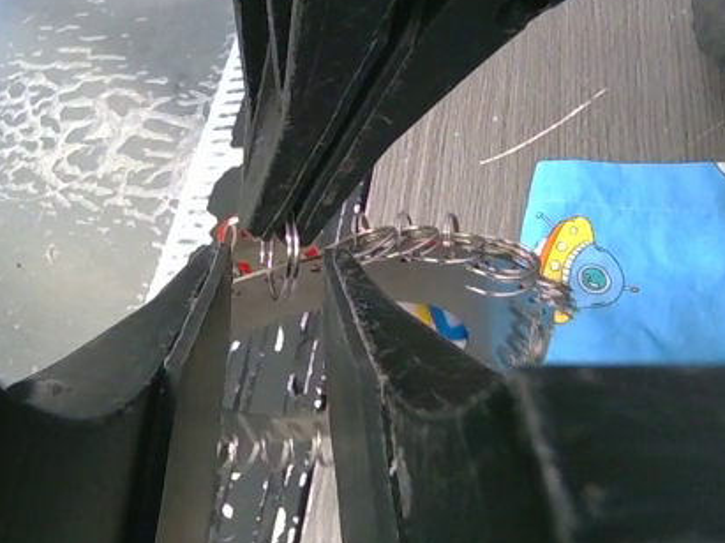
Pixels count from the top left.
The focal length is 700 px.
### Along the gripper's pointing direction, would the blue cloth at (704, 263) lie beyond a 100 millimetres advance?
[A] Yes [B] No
B

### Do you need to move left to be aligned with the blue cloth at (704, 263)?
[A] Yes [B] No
B

